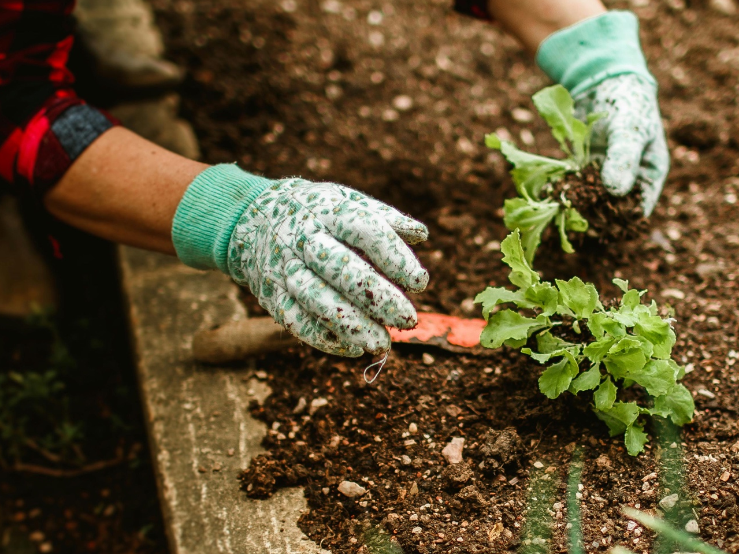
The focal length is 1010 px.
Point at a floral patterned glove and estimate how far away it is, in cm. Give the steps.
Pixel: (307, 253)
Endpoints: (184, 198), (414, 308)
Apparent size = sqrt((414 - 184)^2 + (308 - 198)^2) = 255 px
True size: about 19.9 cm
Distance = focal length * true size / apparent size = 1010 * 19.9 / 255 = 78.8 cm
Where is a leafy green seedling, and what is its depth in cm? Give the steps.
Pixel: (597, 349)
Endpoints: (493, 287), (693, 416)
Apparent size = sqrt((693 - 493)^2 + (416 - 287)^2) = 238 px
True size: about 18.7 cm
Distance = focal length * true size / apparent size = 1010 * 18.7 / 238 = 79.4 cm
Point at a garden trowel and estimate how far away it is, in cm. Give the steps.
Pixel: (279, 338)
Endpoints: (193, 344), (485, 326)
Apparent size = sqrt((485 - 193)^2 + (344 - 326)^2) = 293 px
True size: about 25.3 cm
Distance = focal length * true size / apparent size = 1010 * 25.3 / 293 = 87.2 cm
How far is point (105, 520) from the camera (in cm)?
98.2
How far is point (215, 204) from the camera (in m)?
0.80
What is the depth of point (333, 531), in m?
0.78
